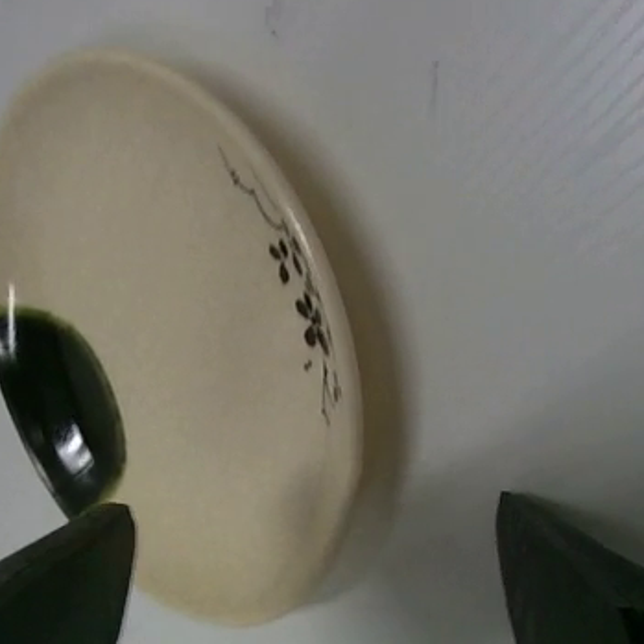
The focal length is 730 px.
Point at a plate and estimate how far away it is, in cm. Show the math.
Pixel: (163, 318)
Opposite edges: (74, 54), (263, 621)
Size in pixels = √((263 − 74)² + (621 − 54)²) = 598 px
True size ≈ 14.4 cm
Depth = focal length × true size / size in pixels = 730 × 14.4 / 598 = 17.6 cm
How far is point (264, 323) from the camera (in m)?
0.17
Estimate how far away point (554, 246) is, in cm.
12.4
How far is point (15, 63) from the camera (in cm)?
20.6
